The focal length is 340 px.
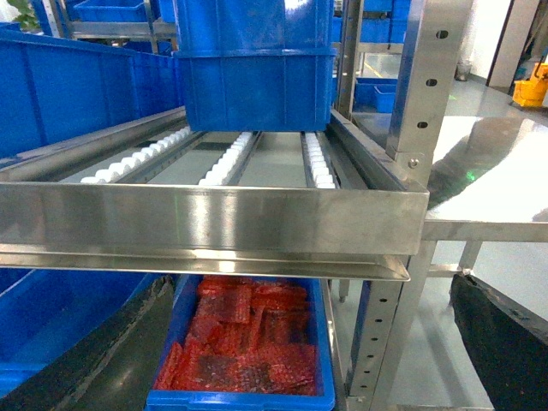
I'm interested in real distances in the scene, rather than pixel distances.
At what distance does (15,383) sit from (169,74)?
81.2cm

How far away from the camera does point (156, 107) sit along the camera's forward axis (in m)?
0.91

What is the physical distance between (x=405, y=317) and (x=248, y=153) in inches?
16.74

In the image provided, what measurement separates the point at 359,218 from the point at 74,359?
0.28 meters

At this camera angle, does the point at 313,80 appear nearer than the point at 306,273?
No

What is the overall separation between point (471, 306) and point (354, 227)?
0.778ft

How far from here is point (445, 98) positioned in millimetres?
391

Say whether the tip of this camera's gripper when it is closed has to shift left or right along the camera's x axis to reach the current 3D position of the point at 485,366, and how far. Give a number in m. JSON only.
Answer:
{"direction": "right", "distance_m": 0.043}

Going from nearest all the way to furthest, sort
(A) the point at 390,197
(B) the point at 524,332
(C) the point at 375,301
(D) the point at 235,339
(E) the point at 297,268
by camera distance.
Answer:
(B) the point at 524,332 → (A) the point at 390,197 → (E) the point at 297,268 → (C) the point at 375,301 → (D) the point at 235,339

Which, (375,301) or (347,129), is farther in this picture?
(347,129)

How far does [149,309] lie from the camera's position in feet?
0.27

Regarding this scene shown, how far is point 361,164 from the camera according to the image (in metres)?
0.51

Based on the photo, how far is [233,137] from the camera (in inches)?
32.32

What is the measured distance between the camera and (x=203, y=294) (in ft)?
2.98

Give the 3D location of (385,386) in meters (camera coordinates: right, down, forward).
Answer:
(0.221, 0.367, 0.718)

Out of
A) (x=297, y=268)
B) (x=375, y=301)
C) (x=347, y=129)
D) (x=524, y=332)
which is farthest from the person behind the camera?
(x=347, y=129)

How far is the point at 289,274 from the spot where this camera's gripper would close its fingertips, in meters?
0.26

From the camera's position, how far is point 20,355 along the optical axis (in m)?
0.82

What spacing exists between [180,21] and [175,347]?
2.208 feet

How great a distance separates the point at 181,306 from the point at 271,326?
0.22m

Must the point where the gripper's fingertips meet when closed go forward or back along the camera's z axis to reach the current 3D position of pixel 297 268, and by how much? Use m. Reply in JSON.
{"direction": "forward", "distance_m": 0.260}

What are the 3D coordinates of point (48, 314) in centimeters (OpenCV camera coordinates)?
(-63.3, 28.1, 93.6)

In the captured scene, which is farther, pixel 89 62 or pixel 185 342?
pixel 185 342

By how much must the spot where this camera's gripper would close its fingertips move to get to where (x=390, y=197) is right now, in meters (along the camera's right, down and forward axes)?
(0.092, -0.036, 0.215)

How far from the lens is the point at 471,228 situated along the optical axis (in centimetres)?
51.8

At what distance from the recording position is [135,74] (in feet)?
2.59

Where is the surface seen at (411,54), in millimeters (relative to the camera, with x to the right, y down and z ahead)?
(146, -176, 381)
